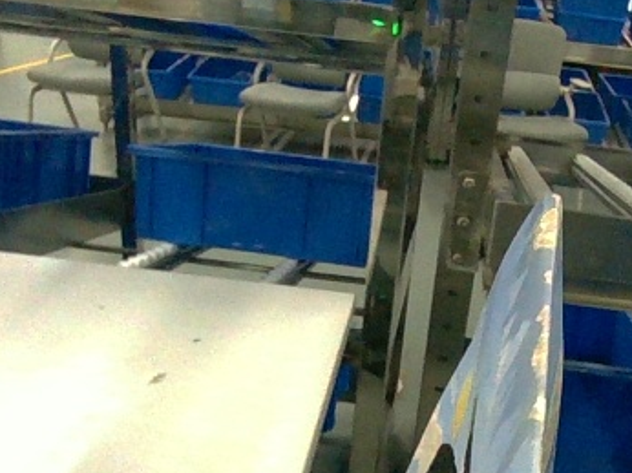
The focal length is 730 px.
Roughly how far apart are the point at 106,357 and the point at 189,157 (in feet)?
2.077

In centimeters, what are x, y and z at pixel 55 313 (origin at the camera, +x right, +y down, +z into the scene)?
(-29.1, 8.9, 86.3)

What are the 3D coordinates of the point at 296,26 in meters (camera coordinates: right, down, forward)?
(-0.018, -0.224, 0.815)

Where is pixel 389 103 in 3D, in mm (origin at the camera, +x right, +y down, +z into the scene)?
(85, -150, 838)

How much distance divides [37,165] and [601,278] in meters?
1.127

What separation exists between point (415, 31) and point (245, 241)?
65.9 cm

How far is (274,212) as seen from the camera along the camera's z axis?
1.352 metres

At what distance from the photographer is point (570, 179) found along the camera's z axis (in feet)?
4.948

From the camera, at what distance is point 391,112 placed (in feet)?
2.761

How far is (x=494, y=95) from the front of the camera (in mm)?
834

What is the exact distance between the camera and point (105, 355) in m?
0.783

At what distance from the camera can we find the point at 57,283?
3.034ft

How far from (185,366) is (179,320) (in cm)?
9.8

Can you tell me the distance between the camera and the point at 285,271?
4.162 ft

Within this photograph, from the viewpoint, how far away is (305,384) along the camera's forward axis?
742 mm

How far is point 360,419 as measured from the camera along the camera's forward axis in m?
0.964
